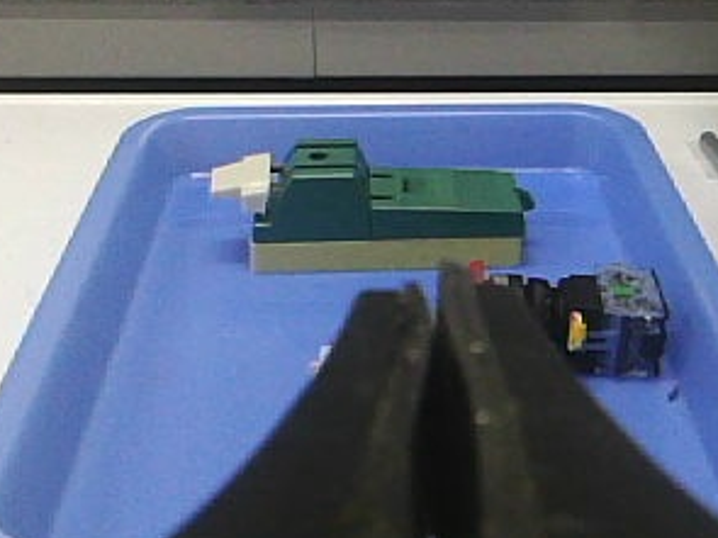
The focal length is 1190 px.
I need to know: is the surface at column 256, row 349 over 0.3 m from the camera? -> yes
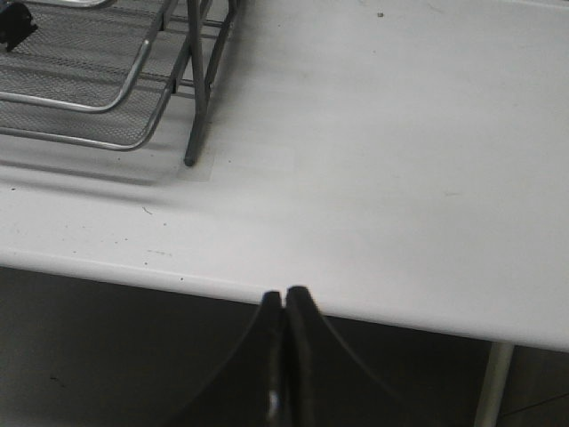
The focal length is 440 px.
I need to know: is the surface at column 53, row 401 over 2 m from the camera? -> no
